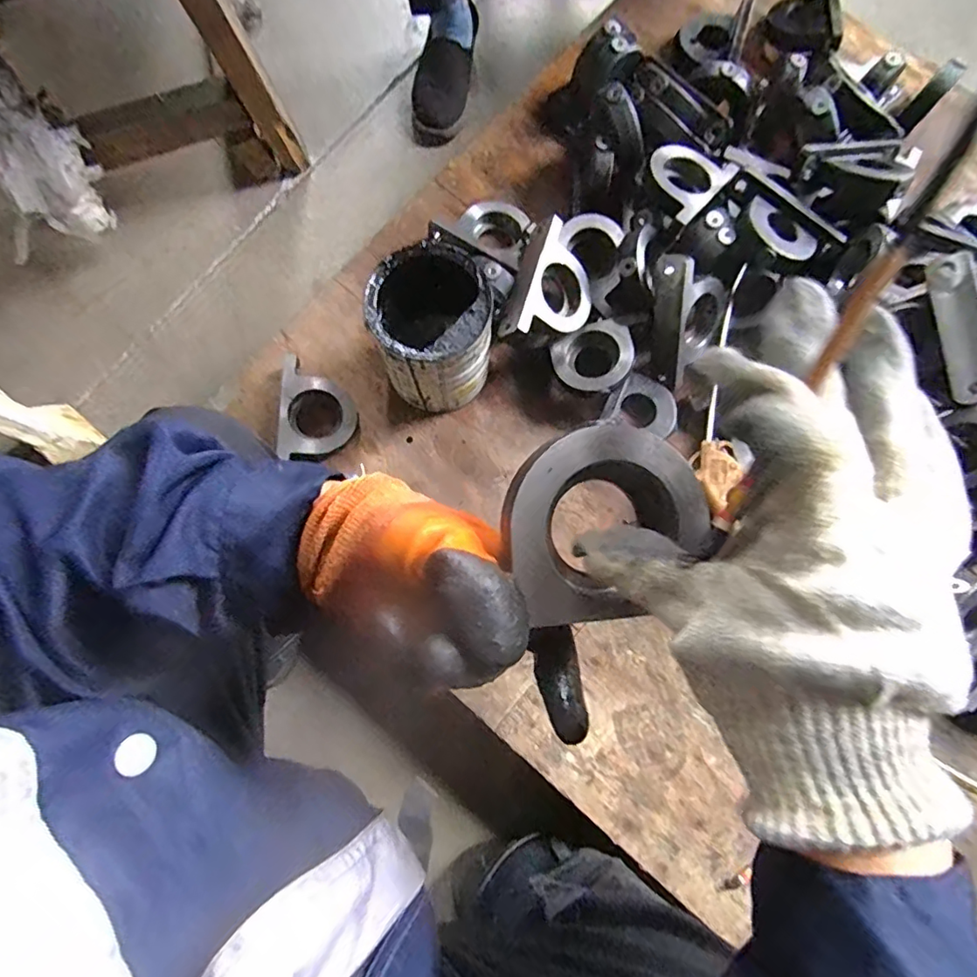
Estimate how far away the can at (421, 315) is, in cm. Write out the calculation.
Edges: (427, 238), (427, 413)
Physical size ~ 19.6 cm
Size in the image = 413 - 238 = 175 px
Focal length ~ 560 px
Distance = focal length * physical size / size in the image = 560 * 19.6 / 175 = 62.7 cm
